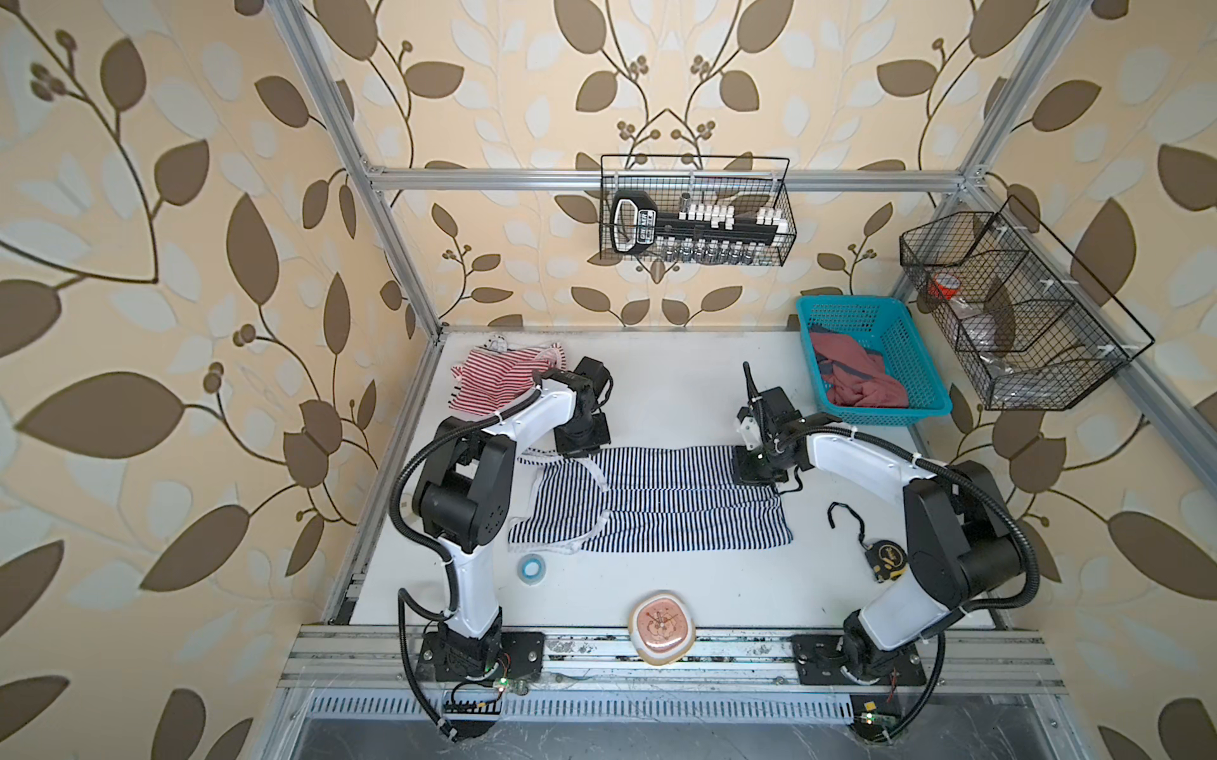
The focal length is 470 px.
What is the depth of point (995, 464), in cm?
88.6
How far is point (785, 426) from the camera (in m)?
0.696
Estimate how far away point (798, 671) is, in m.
0.745
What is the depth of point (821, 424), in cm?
67.0
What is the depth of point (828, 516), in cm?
91.1
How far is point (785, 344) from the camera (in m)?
1.200
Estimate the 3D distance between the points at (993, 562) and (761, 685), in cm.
43.9
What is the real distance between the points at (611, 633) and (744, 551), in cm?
27.9
